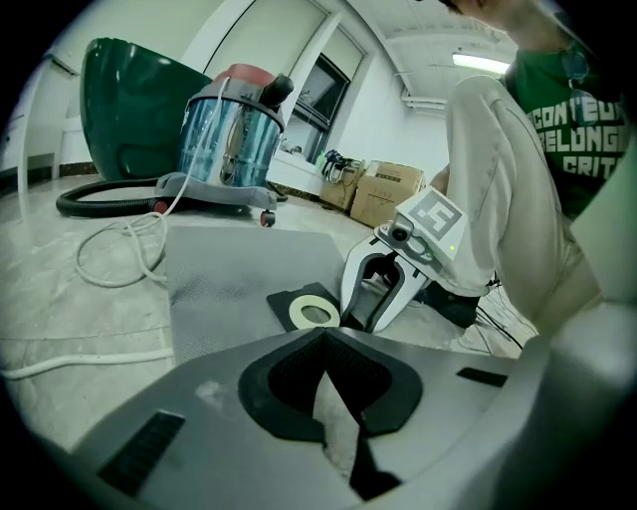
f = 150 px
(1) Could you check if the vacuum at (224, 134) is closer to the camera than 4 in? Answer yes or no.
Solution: no
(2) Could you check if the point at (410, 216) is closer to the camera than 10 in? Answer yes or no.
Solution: yes
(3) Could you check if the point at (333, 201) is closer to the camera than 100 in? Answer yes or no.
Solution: yes
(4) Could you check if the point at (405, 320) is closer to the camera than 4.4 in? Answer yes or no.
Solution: no
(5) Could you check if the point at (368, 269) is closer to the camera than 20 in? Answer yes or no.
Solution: yes
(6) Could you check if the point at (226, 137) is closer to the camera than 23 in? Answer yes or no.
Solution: yes
